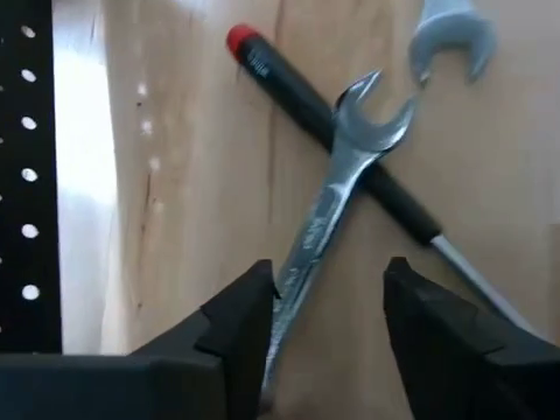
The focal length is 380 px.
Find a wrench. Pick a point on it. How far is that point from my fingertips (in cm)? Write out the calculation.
Where the fingertips would meet: pixel (331, 279), depth ≈ 11.0 cm
Wrench: pixel (453, 27), depth ≈ 12.1 cm
Ahead = object depth − fingertip depth = 12.1 − 11.0 = 1.1 cm
Right of the fingertips ≈ 4.0 cm
Down from the fingertips ≈ -7.9 cm
Distance = √(ahead² + right² + down²) = √(1.1² + 4.0² + (-7.9)²) = 8.9 cm
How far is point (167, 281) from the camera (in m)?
0.16
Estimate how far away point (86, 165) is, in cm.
19.9
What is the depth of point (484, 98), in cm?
11.4
